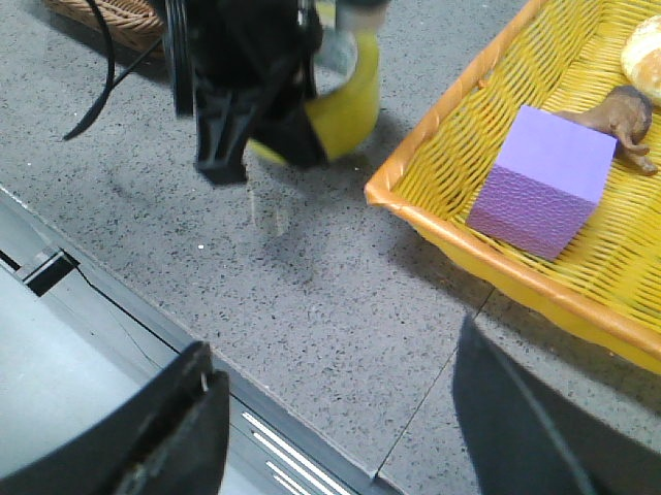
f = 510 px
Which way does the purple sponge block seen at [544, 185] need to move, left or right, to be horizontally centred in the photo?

Left.

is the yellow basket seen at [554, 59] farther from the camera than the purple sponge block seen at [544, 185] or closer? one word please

Farther.

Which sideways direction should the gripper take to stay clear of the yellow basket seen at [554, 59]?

Left.

